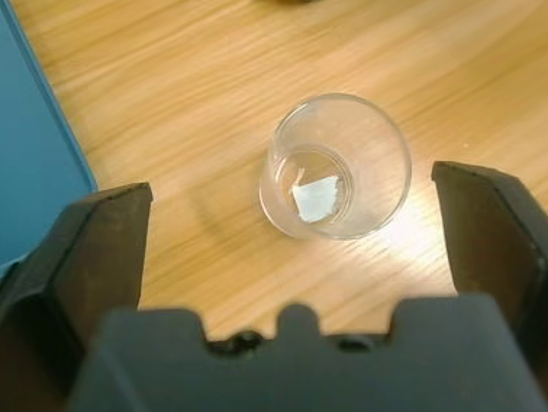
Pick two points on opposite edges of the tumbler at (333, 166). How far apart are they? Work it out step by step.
Physical size ~ 10.1 cm
Edge pixels: (265, 164), (412, 169)
Size in the image = sqrt((412 - 265)**2 + (169 - 164)**2) = 147 px
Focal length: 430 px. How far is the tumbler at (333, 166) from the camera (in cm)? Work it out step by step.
Distance from the camera = focal length * physical size / size in the image = 430 * 10.1 / 147 = 29.5 cm
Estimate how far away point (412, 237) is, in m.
0.297
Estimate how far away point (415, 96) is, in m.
0.307
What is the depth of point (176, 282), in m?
0.269
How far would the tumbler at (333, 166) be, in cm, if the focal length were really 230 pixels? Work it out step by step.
Distance from the camera = focal length * physical size / size in the image = 230 * 10.1 / 147 = 15.8 cm
